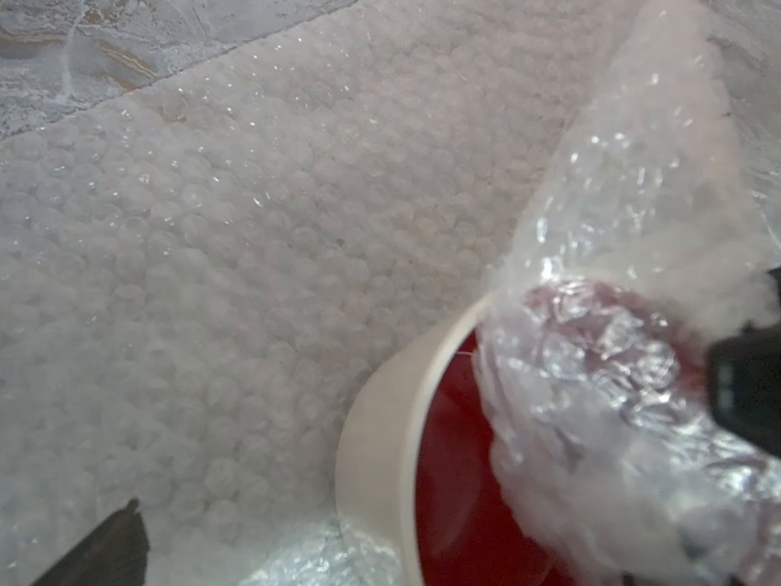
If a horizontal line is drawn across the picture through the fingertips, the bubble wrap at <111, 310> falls above it.
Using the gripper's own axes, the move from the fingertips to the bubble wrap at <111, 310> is 8.5 centimetres to the left, 0.3 centimetres up and 6.6 centimetres forward.
